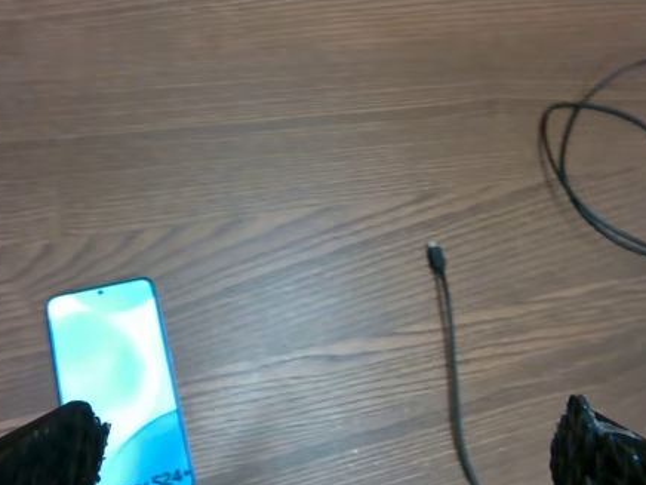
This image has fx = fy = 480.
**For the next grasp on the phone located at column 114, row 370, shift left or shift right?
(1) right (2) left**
(2)

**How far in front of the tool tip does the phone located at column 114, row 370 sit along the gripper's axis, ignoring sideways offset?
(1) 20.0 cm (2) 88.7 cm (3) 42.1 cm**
(1)

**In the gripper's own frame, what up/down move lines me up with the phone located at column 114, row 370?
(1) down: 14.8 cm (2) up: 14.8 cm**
(1)

